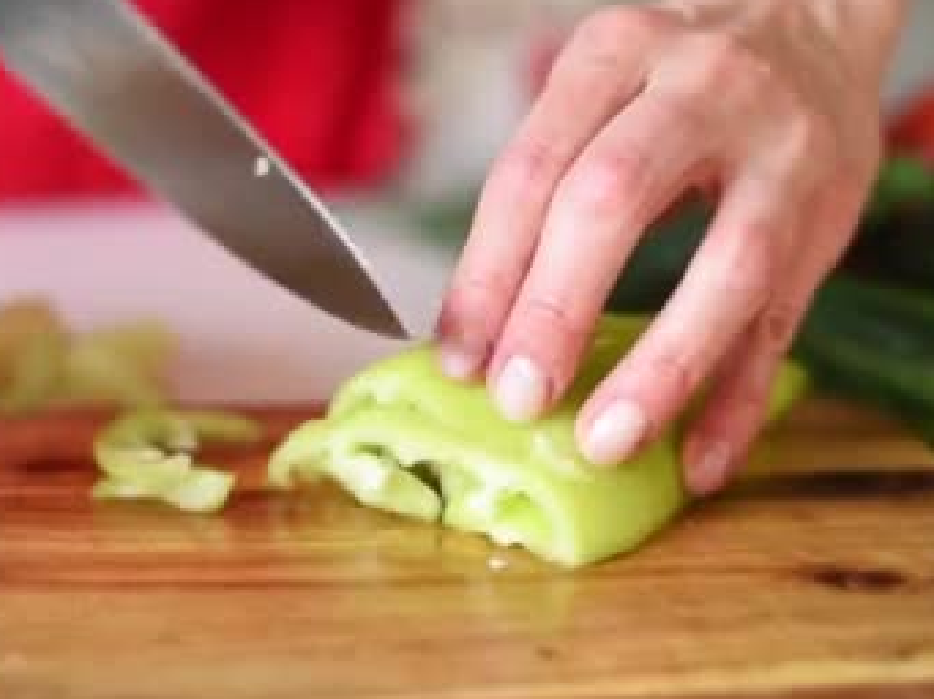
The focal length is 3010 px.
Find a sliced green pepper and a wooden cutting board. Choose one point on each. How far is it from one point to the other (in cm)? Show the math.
Sliced green pepper: pixel (492, 457), depth: about 66.2 cm
Wooden cutting board: pixel (402, 632), depth: about 61.9 cm
Difference in the image plane: about 4.0 cm
Depth difference = 66.2 - 61.9 = 4.3 cm
Distance = sqrt(difference in the image plane^2 + depth difference^2) = sqrt(4.0^2 + 4.3^2) = 5.9 cm
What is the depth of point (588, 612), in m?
0.630
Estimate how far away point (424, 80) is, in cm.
112.6
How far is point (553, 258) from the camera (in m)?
0.656
